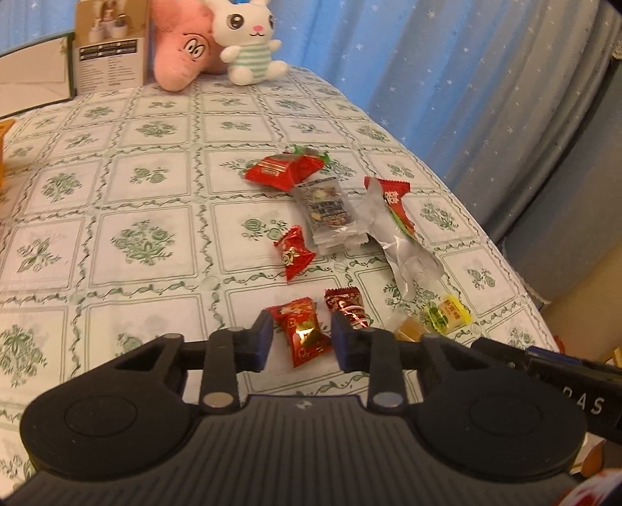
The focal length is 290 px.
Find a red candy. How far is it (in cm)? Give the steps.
Position in the image: (296, 257)
Endpoints: (283, 235), (303, 270)
Size in the image = sqrt((303 - 283)^2 + (270 - 235)^2) = 40 px
Actual size: about 2.9 cm
Depth = focal length * actual size / size in the image = 290 * 2.9 / 40 = 21.0 cm
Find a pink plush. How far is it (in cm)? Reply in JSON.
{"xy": [186, 50], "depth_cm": 37.6}
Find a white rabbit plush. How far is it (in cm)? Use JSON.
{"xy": [243, 28], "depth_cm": 36.6}
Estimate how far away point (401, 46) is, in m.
0.631
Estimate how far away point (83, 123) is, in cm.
28.6
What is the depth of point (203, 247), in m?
0.209
